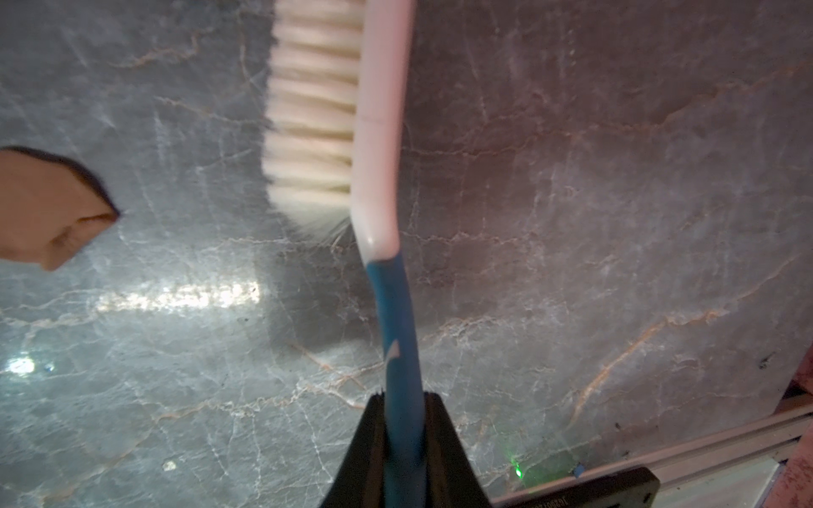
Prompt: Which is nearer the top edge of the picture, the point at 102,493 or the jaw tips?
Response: The jaw tips.

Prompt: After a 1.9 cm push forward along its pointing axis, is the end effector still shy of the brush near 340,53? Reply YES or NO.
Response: YES.

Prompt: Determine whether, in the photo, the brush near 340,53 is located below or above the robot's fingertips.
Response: Above.

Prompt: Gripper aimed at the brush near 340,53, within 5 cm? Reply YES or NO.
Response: NO.

